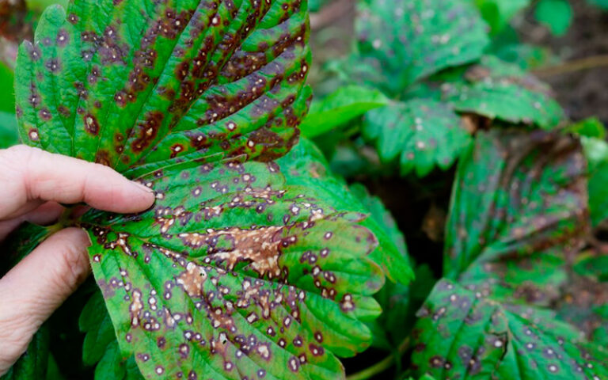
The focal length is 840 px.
The green leaflet near (x=517, y=215) appears at a camera distance of 0.321 meters.
The range from the camera to the point at (x=273, y=10) is 0.236 meters.
Looking at the point at (x=358, y=259) and the point at (x=70, y=311), what sits nearer the lens is the point at (x=358, y=259).
The distance separating the point at (x=70, y=311) and the green leaflet near (x=517, y=215) is roughly 0.168 meters.
The distance between the lens and the point at (x=175, y=188) is 0.235 meters.
